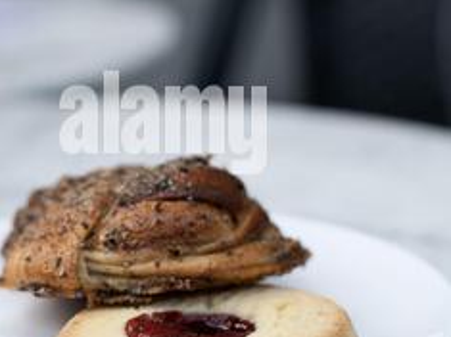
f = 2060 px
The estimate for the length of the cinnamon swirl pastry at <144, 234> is eighty-seven millimetres.
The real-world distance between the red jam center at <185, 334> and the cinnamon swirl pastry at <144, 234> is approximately forty-three millimetres.
